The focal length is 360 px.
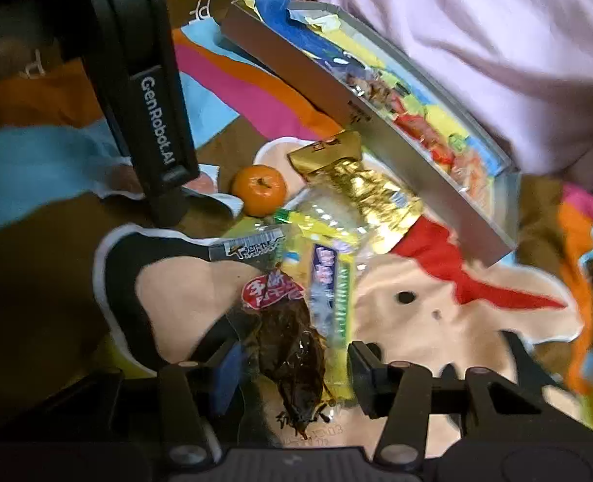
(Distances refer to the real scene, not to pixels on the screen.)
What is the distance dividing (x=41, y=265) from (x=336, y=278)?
0.148 meters

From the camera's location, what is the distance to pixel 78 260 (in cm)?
12.2

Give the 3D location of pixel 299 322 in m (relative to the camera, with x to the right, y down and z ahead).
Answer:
(0.001, 0.032, 0.142)

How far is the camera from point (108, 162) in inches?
7.43

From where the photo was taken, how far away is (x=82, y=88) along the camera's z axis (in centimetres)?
20.8

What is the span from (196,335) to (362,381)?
0.084 m

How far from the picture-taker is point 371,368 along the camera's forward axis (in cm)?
10.3

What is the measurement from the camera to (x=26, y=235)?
11.0 cm

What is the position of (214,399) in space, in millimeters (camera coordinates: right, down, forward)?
(-22, 41, 87)

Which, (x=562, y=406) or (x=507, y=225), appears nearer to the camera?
(x=562, y=406)

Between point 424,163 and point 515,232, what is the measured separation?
12.2 centimetres

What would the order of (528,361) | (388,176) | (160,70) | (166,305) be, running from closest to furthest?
1. (160,70)
2. (166,305)
3. (528,361)
4. (388,176)

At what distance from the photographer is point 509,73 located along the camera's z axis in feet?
1.485

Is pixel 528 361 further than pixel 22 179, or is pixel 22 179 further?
pixel 528 361

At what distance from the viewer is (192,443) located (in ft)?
0.184

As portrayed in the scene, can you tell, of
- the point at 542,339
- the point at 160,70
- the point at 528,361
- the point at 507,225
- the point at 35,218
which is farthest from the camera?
the point at 507,225

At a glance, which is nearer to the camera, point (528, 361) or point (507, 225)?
point (528, 361)

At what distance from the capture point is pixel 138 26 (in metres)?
0.072

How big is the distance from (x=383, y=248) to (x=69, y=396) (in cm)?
23.4

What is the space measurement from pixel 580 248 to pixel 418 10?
0.406 meters

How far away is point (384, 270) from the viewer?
0.252m

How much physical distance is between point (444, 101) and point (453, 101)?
14 mm

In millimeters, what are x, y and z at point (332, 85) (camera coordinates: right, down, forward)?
(30, -133, 286)
